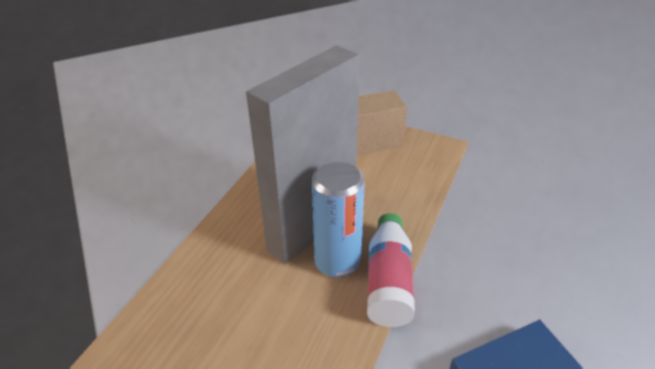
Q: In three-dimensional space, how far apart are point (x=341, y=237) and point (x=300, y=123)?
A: 128 mm.
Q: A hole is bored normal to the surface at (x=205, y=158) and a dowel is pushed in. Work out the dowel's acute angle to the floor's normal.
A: 0°.
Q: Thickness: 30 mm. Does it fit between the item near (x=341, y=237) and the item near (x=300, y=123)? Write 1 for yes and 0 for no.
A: 0
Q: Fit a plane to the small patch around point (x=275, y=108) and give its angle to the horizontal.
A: 89°.
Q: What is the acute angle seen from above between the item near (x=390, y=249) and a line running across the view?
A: 85°.
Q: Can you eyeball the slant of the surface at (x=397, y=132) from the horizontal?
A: 90°.
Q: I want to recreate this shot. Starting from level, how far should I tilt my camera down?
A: 42°.
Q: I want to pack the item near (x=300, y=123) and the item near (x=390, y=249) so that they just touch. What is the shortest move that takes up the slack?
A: 48 mm.
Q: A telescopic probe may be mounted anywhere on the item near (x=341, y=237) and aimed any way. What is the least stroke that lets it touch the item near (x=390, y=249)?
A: 10 mm.
